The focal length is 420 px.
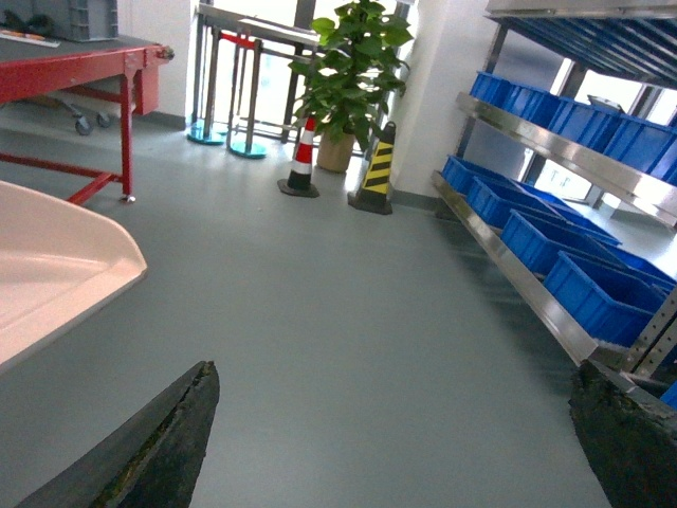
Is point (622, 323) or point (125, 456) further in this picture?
point (622, 323)

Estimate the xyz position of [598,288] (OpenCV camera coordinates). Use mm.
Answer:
(926, 94, 1549)

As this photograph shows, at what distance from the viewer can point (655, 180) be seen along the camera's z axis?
1.350 metres

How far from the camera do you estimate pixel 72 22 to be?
1831 millimetres

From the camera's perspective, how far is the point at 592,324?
5.030ft

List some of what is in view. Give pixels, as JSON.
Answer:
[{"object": "potted plant", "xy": [345, 75]}, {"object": "black-yellow post", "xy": [374, 168]}, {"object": "striped cone", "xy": [304, 160]}]

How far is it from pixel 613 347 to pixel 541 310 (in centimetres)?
31.8

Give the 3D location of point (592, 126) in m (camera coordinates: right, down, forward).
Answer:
(0.995, -0.552, 1.699)

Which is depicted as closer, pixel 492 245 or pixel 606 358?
pixel 606 358

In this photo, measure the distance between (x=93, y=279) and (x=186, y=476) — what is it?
0.221m

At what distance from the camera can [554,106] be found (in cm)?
201.2

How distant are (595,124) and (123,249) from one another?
1.896 metres

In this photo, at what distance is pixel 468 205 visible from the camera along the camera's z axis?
259.9 centimetres

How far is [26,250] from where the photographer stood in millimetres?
280

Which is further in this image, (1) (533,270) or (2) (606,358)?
(1) (533,270)

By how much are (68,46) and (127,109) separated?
0.435m

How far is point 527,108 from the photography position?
2139mm

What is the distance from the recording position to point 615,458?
0.081m
